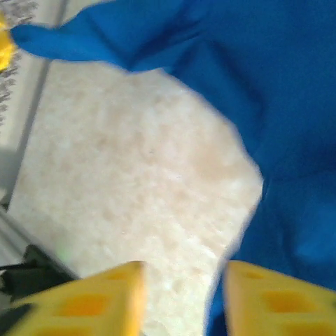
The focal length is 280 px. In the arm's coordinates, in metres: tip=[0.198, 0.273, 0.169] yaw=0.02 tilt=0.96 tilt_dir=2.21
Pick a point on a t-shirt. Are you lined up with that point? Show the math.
T-shirt: pixel (308, 105)
Spot straight below the gripper: (292, 262)
Gap right in the image ≈ 0.018 m
Gap up in the image ≈ 0.114 m
Image right, in the arm's axes = (cos(yaw), sin(yaw)) = (cos(0.02), sin(0.02)) = (1.000, 0.020)
Image up, in the arm's axes = (-sin(yaw), cos(yaw)) = (-0.020, 1.000)
Move = gap right × image right + gap up × image up = 0.018 × (1.000, 0.020) + 0.114 × (-0.020, 1.000) = (0.016, 0.114) m
Goal = tip + move = (0.198, 0.273) + (0.016, 0.114) = (0.214, 0.387) m
Distance to move = √(0.016² + 0.114²) = 0.115 m
Lined up (within 0.02 m)? 0.115 ≥ 0.02, so no
